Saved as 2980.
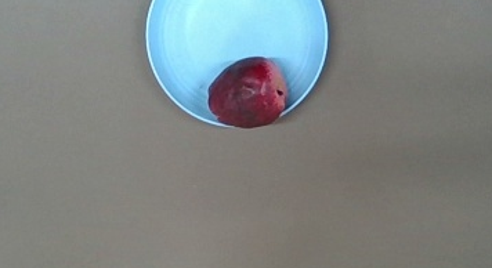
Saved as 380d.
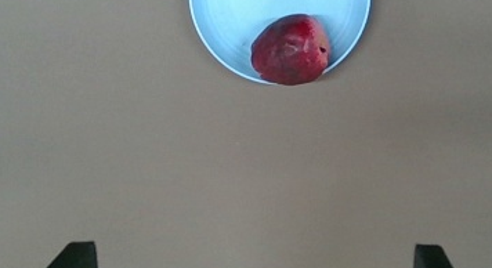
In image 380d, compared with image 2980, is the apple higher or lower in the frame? higher
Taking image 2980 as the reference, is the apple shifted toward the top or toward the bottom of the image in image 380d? toward the top
